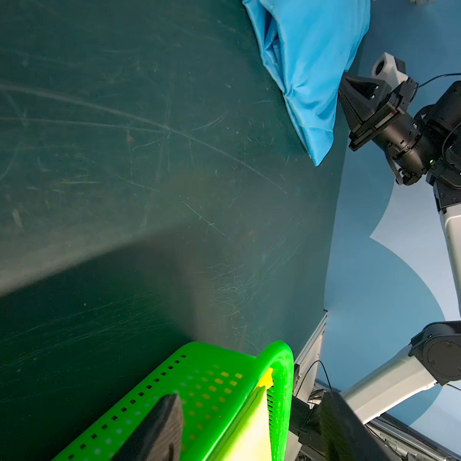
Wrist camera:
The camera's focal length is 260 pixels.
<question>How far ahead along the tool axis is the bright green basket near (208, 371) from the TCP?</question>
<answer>82 millimetres.</answer>
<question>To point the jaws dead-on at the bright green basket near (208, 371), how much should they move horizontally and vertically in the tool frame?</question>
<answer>38 millimetres to the left, 100 millimetres down.</answer>
